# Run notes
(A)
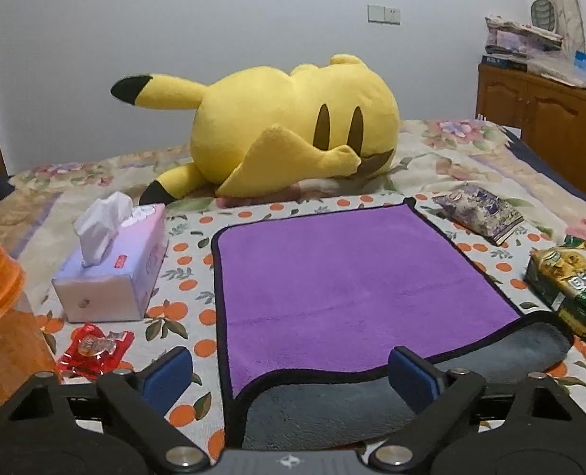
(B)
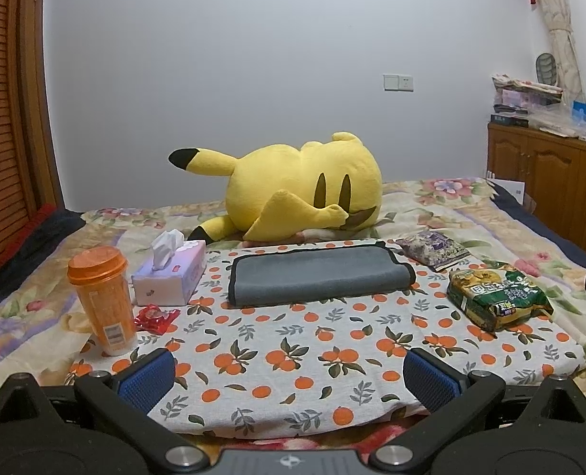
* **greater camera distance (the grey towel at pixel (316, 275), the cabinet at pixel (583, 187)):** cabinet
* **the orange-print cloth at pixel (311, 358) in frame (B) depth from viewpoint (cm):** 41.1
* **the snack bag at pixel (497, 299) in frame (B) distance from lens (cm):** 43.8
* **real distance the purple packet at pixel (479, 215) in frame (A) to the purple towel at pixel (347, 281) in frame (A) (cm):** 23.8
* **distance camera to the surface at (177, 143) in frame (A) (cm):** 157.4
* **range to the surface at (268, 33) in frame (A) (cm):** 141.4
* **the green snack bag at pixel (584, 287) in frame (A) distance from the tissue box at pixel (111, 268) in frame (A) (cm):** 47.6
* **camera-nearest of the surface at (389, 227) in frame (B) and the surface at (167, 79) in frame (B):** surface at (389, 227) in frame (B)
